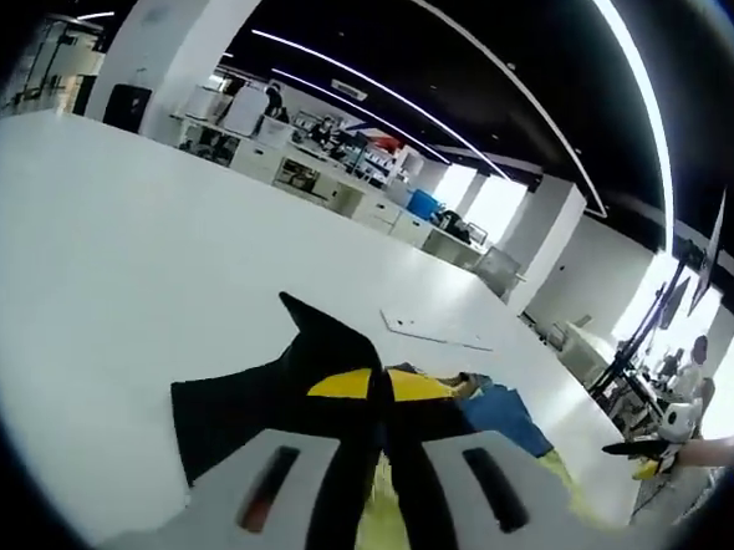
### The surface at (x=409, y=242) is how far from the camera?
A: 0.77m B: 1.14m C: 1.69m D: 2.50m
D

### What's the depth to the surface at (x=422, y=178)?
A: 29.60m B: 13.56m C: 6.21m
C

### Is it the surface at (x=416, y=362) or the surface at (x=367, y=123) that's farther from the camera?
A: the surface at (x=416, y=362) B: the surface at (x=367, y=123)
B

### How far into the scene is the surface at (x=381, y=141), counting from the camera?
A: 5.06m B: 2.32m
A

